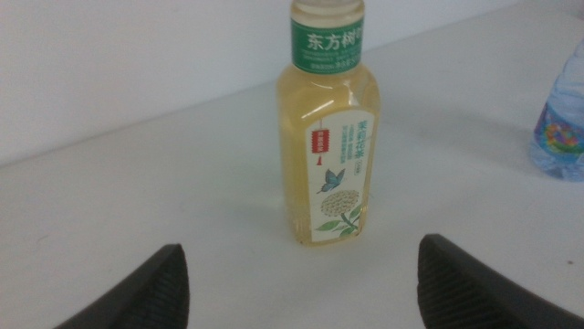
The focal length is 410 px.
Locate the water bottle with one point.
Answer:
(564,119)

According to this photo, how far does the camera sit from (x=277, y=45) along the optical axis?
0.503 meters

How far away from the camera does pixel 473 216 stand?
34.4 centimetres

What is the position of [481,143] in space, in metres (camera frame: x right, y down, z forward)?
(0.188, -0.020, 0.411)

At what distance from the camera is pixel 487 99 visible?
466mm

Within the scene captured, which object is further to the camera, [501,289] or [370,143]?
[370,143]

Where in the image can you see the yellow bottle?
(329, 137)

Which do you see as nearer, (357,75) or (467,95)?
(357,75)

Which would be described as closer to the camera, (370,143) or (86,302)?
(370,143)

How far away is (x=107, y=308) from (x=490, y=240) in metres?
0.310

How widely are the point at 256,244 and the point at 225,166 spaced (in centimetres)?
10.3

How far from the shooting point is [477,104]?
0.460m

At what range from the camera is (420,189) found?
0.370 metres

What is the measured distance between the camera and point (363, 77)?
263 mm

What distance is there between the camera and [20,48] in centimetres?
37.8

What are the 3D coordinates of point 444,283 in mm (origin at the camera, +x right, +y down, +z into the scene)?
(37, 29, 101)

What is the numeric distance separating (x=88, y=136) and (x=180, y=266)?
16.01 inches

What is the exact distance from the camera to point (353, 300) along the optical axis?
0.295 m

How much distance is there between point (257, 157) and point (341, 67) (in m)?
0.208
